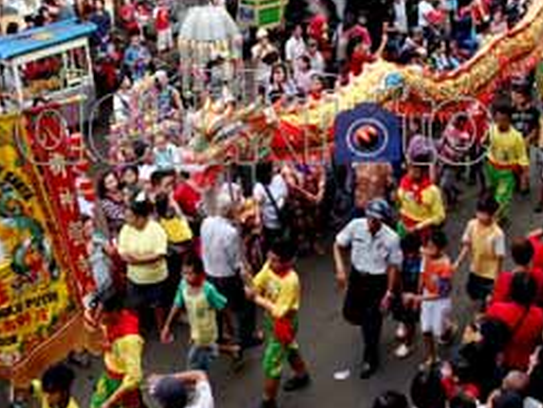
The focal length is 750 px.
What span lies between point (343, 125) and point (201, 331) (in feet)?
9.44

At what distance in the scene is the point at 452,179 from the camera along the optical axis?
33.6 ft

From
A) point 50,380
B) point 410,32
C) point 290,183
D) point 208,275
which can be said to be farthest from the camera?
point 410,32

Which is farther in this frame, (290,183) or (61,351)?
(290,183)

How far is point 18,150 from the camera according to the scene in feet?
15.1

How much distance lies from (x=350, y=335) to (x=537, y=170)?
15.4ft

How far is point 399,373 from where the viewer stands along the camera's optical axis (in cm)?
710

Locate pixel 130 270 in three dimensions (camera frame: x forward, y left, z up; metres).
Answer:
(7.04, 1.32, -0.61)

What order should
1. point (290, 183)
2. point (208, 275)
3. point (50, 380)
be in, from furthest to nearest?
1. point (290, 183)
2. point (208, 275)
3. point (50, 380)

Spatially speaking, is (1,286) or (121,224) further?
(121,224)

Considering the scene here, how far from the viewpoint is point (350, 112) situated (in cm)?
801

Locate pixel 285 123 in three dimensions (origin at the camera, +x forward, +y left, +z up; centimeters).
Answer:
(857, -16, 93)

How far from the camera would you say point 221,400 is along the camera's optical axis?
6.91 metres

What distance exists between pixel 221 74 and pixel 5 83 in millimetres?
3415

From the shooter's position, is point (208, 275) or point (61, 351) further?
point (208, 275)

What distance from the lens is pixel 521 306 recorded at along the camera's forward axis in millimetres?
5522

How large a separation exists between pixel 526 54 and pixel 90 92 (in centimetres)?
711

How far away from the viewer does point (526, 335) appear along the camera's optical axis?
216 inches

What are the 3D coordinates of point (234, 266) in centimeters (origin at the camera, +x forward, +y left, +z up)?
(681, 34, -54)

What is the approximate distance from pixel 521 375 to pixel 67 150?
3219 mm

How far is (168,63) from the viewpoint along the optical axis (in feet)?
48.7

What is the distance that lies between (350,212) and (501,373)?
378 cm

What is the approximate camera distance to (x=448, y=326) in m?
7.04
